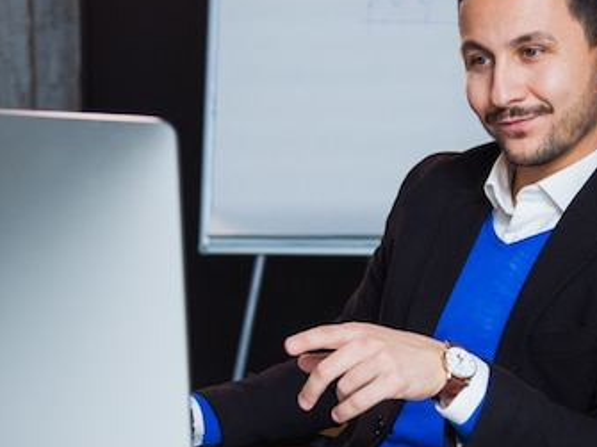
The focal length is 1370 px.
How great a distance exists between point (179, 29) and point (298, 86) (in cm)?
122

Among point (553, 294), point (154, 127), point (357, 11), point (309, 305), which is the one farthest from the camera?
point (309, 305)

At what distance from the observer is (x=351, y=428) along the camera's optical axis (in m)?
2.05

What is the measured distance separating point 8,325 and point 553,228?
105 cm

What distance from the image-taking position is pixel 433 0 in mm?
3275

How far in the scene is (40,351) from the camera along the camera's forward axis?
107 centimetres

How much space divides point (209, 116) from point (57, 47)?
3.91ft

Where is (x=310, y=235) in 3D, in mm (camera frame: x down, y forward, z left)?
(31, 3382, -31)

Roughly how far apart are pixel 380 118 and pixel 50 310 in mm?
2344

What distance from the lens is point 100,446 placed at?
106cm

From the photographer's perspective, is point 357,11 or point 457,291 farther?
point 357,11

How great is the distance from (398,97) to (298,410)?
148 centimetres

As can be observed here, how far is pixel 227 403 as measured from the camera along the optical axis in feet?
6.34

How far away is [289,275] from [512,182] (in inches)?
95.6

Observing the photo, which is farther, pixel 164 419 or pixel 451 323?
pixel 451 323

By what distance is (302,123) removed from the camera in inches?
133

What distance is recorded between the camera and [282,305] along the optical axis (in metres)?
4.45

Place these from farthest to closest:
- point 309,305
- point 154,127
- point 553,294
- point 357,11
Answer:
point 309,305
point 357,11
point 553,294
point 154,127

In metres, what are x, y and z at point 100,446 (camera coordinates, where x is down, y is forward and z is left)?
(0.17, 1.06, 0.15)

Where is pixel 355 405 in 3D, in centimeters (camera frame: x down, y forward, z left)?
(18, 136, -6)

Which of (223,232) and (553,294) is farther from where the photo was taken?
(223,232)

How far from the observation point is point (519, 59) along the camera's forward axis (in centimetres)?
192

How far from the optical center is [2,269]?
1.07m
